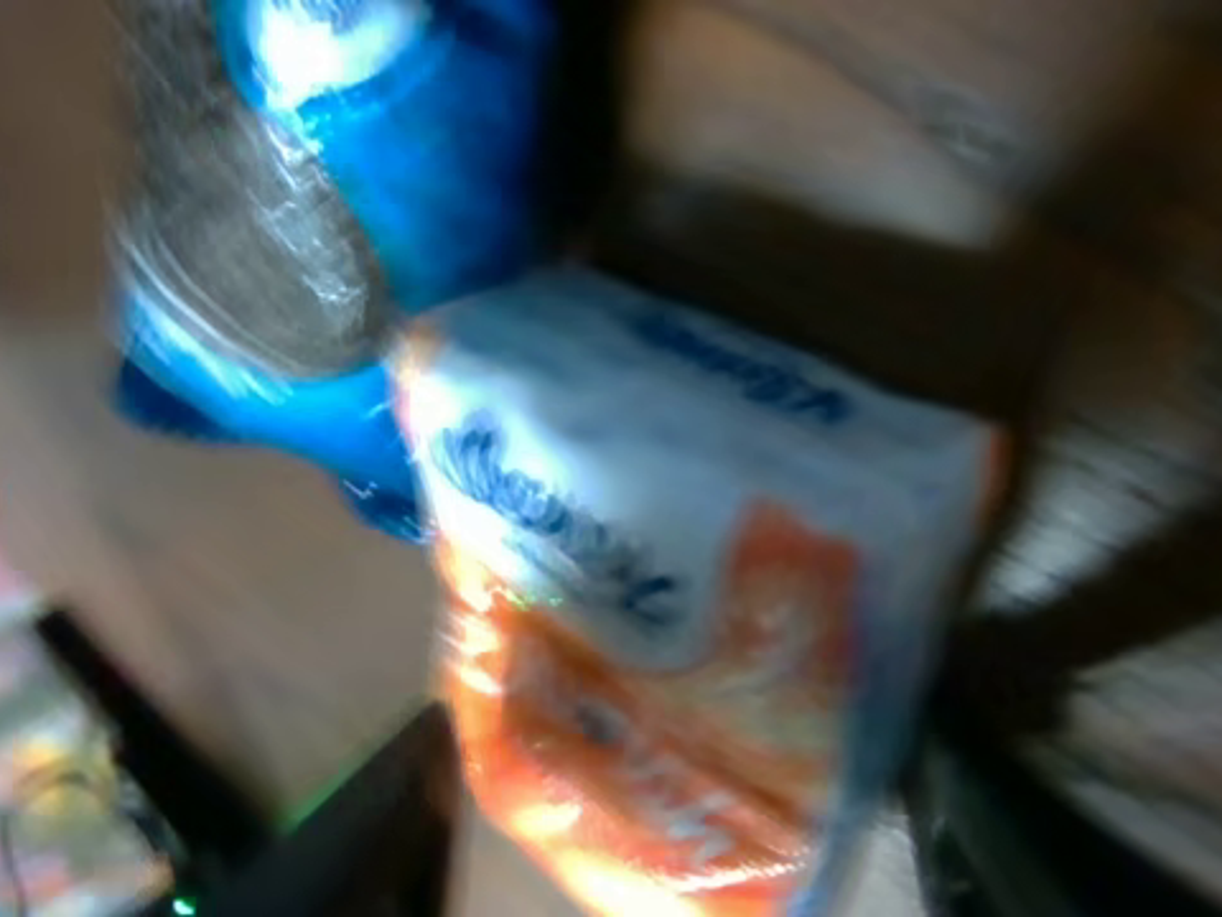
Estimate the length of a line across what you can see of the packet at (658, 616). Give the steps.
True size ≈ 4.9 cm
Endpoints: (433, 531), (913, 713)
Size in the image = √((913 − 433)² + (713 − 531)²) = 513 px
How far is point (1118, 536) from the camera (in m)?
0.071
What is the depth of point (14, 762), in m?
0.968
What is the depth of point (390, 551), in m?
0.163
